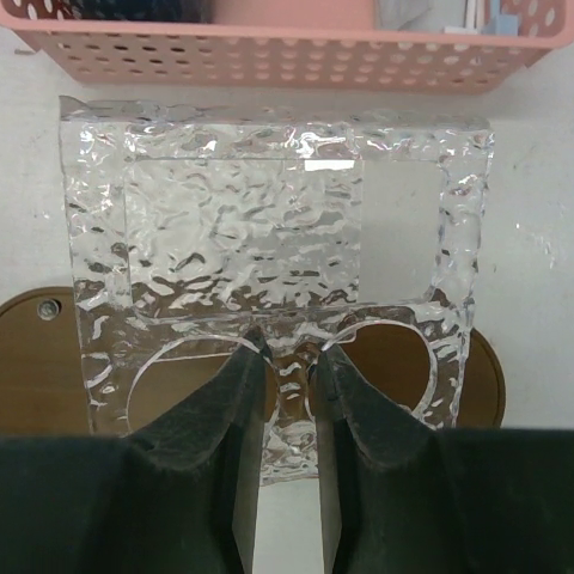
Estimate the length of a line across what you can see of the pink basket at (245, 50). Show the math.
Real size: about 27.6 cm
Opposite edges: (30, 46), (563, 46)
Size in pixels = 563 - 30 = 533 px
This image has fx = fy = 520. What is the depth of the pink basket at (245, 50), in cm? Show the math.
Depth = focal length * real size / size in pixels = 520 * 27.6 / 533 = 26.9 cm
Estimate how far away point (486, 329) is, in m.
0.334
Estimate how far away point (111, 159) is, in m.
0.113
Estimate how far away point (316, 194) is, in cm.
12.6
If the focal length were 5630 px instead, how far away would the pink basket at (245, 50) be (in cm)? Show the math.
Depth = focal length * real size / size in pixels = 5630 * 27.6 / 533 = 291.5 cm
